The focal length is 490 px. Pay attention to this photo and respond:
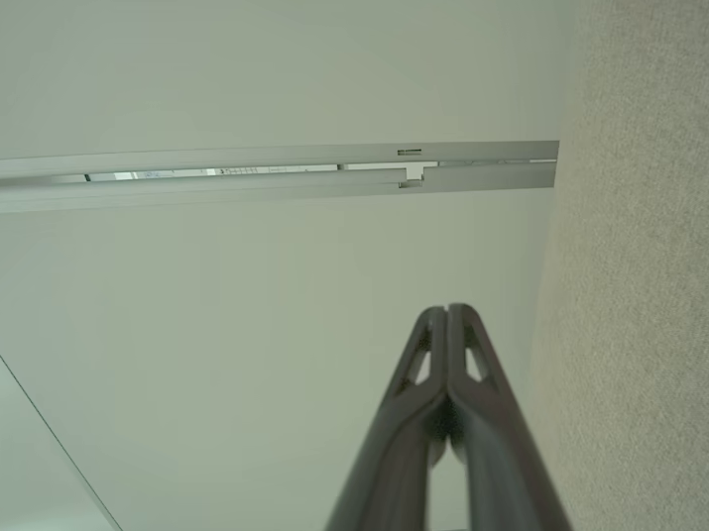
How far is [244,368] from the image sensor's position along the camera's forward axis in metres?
0.898

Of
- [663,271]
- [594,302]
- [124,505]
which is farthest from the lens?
[124,505]

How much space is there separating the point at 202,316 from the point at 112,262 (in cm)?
15.2

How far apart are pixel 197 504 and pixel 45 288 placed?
58.2cm

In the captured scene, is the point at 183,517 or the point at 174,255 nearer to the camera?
the point at 174,255

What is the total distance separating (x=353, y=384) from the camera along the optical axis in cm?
92.3

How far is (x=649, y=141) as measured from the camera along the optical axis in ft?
0.734

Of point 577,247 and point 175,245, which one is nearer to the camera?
point 577,247

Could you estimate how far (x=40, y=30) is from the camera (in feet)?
2.068

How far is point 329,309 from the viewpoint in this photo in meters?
0.833

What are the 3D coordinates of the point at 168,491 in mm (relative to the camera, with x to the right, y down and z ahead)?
(-387, 479, 1090)

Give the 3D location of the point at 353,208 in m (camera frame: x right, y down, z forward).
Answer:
(0.002, -0.084, 0.740)

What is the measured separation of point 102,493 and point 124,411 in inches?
10.86

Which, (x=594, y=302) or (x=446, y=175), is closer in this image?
(x=594, y=302)

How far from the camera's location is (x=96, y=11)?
616 millimetres

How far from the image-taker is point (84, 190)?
2.402ft

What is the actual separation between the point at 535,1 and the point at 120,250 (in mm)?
668

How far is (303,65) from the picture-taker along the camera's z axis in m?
0.640

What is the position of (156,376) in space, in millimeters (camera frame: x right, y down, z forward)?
(-338, 195, 911)

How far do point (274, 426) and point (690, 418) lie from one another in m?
0.877

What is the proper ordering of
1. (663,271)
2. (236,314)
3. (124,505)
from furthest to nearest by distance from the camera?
(124,505), (236,314), (663,271)

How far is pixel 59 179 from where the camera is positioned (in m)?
0.734

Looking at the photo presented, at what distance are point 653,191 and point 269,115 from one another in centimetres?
54.5
